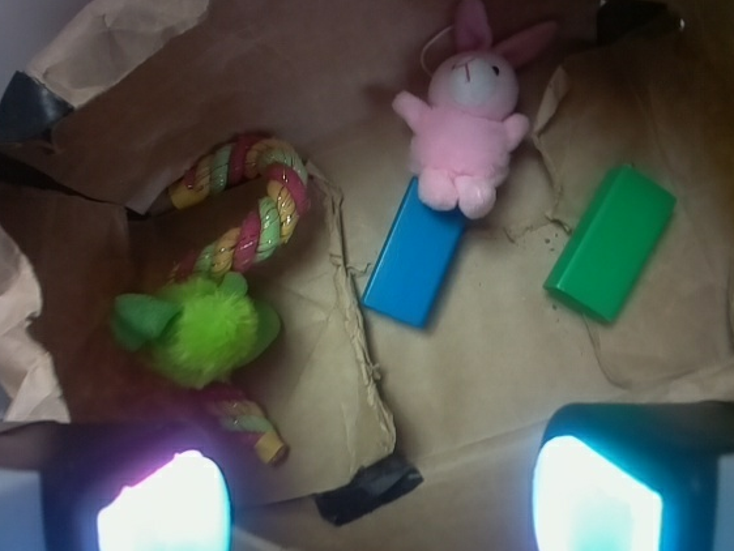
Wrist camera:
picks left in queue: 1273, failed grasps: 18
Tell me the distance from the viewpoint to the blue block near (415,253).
19.1cm

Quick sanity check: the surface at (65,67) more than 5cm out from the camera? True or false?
True

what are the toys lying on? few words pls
Crumpled brown paper

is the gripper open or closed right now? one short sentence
The gripper is open.

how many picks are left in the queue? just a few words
1273 picks left

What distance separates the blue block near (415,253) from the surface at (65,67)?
13.9cm

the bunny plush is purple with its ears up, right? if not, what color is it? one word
Pink

